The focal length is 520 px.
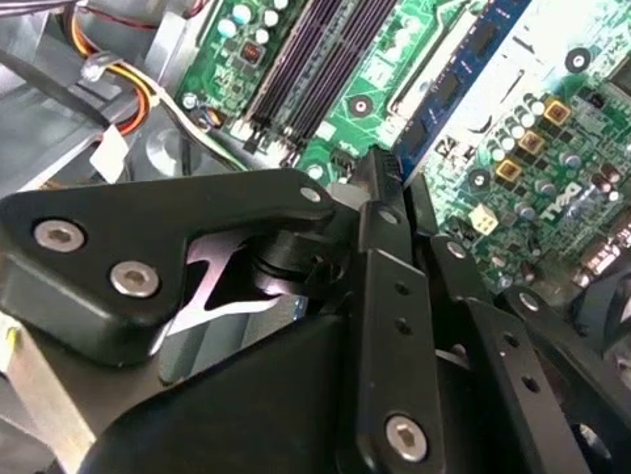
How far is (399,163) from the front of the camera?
160 mm

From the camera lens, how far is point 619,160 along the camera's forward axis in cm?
26.1

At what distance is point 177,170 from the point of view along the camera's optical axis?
29.5 cm

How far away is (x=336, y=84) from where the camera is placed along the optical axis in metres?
0.250

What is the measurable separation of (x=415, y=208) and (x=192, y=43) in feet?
0.561

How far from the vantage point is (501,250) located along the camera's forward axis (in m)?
0.295

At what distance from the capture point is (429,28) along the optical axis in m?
0.234

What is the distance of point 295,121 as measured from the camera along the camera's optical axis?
10.27 inches

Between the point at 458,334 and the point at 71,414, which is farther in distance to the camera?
the point at 458,334

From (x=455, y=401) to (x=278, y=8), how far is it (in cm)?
19.8

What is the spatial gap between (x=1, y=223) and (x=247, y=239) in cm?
4.6

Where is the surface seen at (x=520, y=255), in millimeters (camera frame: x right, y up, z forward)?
(120, -11, 296)

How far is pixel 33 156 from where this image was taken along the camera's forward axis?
178 millimetres

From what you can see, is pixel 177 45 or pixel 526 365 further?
pixel 177 45

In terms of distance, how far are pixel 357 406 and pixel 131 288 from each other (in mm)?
34

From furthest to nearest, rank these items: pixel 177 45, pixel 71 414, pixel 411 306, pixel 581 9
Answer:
pixel 177 45 > pixel 581 9 > pixel 411 306 > pixel 71 414

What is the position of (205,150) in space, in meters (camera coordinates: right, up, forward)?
(-0.059, 0.047, 0.281)

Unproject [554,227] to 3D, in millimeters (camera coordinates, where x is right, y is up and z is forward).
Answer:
(135, 5, 285)

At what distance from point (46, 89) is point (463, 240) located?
0.705 ft

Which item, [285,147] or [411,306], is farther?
[285,147]

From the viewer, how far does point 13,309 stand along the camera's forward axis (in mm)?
73

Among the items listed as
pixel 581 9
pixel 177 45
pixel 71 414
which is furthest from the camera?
pixel 177 45

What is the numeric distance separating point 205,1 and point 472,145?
0.483 feet
